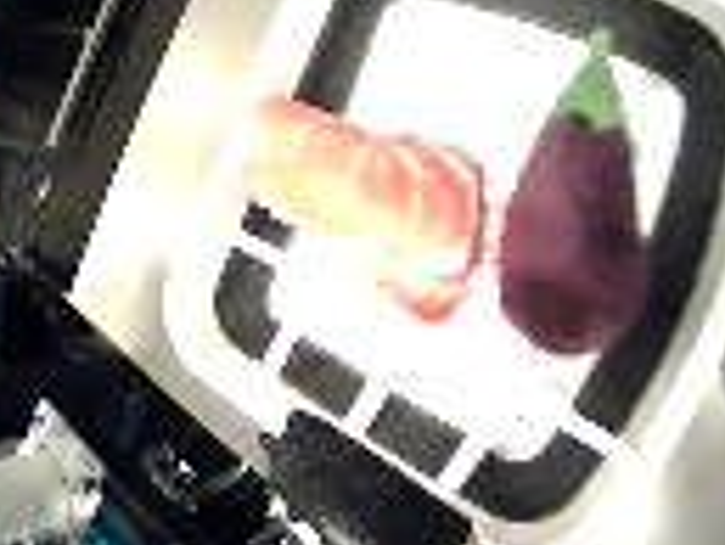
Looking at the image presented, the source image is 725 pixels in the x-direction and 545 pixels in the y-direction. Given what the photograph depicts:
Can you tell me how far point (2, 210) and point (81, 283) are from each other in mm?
1619

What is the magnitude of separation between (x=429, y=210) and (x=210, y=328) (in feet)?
0.56

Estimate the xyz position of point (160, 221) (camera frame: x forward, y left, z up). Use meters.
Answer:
(0.430, 0.219, 0.058)

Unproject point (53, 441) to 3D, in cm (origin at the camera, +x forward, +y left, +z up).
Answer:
(38.2, 34.4, -20.8)

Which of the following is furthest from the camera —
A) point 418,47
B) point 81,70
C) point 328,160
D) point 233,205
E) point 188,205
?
point 81,70

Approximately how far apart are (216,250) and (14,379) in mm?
550

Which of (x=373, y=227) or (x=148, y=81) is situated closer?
(x=373, y=227)

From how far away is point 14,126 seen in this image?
1409mm

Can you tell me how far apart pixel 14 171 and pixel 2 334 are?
3.083 ft

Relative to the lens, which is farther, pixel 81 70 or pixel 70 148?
pixel 70 148

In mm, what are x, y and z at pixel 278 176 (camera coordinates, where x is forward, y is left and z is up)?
(245, 47, 57)

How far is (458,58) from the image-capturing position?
1.087ft

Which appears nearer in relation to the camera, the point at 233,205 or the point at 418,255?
the point at 418,255

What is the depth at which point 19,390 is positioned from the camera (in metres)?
0.52

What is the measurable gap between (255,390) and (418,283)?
119mm

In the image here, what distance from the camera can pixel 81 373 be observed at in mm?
676

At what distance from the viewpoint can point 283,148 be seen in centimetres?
24.3

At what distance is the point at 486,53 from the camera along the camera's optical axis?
326 millimetres

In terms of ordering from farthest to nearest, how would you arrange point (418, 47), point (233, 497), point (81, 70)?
point (81, 70) → point (233, 497) → point (418, 47)

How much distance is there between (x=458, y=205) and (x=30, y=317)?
1.35 metres

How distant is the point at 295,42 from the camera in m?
0.28

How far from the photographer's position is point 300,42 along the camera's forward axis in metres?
0.28

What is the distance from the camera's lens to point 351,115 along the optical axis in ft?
1.15
